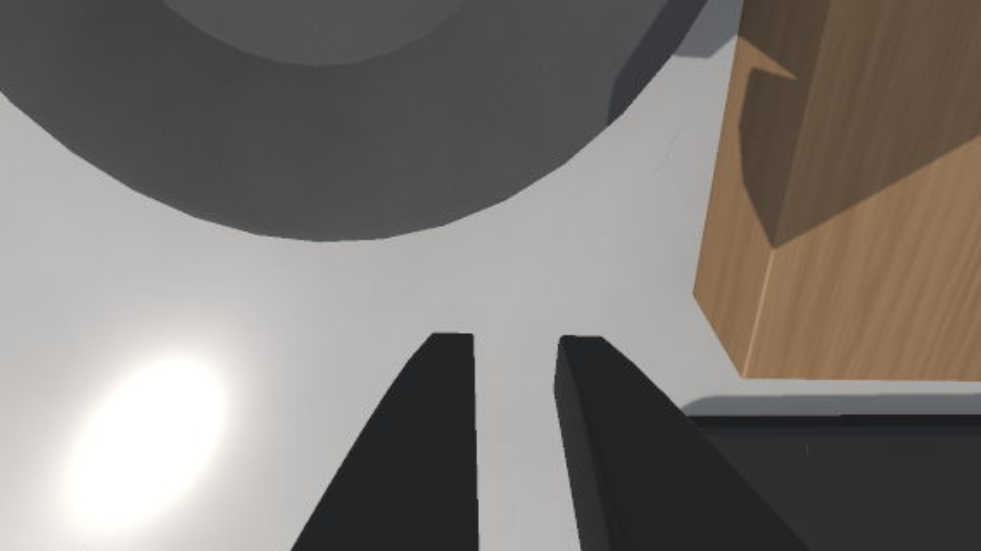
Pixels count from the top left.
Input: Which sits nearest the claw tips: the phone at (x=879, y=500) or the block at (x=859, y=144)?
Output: the block
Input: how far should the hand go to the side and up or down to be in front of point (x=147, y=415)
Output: left: 4.2 inches; down: 2.3 inches
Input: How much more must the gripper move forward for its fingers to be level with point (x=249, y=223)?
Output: 1.4 inches
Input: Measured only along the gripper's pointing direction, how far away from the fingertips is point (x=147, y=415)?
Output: 2.1 inches
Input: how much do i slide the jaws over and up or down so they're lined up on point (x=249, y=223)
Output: left: 2.3 inches; up: 0.5 inches
